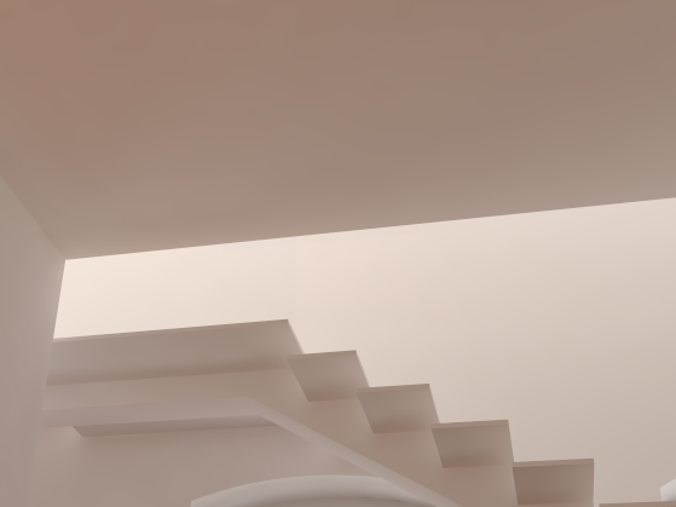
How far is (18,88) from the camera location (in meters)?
3.90

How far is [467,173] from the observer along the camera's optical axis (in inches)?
172

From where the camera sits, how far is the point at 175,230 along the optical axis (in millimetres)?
4733

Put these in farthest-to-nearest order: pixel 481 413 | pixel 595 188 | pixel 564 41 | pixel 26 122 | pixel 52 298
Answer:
pixel 481 413 > pixel 52 298 > pixel 595 188 > pixel 26 122 > pixel 564 41

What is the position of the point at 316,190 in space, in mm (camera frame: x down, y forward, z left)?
(-262, 4471, 92)

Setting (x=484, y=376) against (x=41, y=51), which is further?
(x=484, y=376)

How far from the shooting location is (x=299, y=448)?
5.57 m

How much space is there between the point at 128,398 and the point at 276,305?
120 cm

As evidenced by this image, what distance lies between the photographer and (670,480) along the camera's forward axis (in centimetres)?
515

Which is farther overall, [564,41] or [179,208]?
[179,208]

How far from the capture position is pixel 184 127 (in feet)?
13.5

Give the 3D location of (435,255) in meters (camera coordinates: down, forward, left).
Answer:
(0.01, 6.01, -0.54)

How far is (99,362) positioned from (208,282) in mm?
1292

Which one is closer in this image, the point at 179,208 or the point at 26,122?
the point at 26,122

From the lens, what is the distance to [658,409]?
5340 mm

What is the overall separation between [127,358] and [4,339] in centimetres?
81

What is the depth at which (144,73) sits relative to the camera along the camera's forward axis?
3.84 m

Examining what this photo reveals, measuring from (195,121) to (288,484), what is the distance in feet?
7.54

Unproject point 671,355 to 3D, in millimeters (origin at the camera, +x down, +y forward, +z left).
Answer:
(502, 5470, -1643)

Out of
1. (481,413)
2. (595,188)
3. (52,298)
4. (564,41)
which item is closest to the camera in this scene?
(564,41)

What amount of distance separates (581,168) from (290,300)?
7.13 ft

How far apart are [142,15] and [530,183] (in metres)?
1.75

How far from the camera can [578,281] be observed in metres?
5.77
